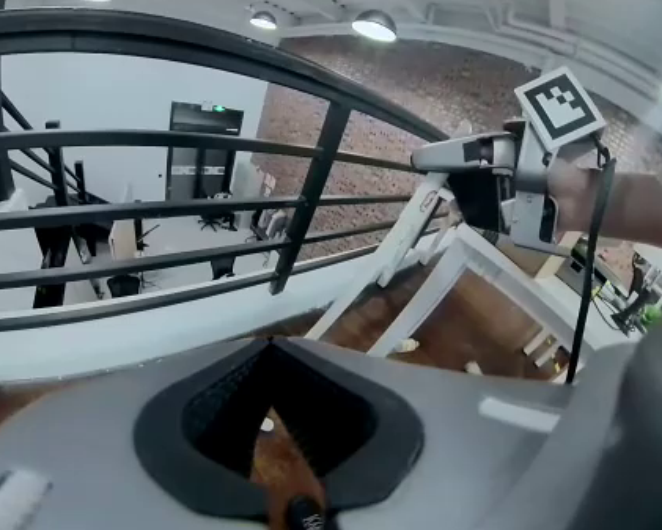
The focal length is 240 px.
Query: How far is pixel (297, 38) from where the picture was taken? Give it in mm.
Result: 4099
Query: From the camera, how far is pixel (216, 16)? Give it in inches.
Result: 115.6
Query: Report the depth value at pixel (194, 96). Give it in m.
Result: 3.902
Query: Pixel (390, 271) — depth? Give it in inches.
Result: 61.7
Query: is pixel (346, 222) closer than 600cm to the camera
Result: Yes.
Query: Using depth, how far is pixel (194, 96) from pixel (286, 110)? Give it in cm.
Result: 225.8
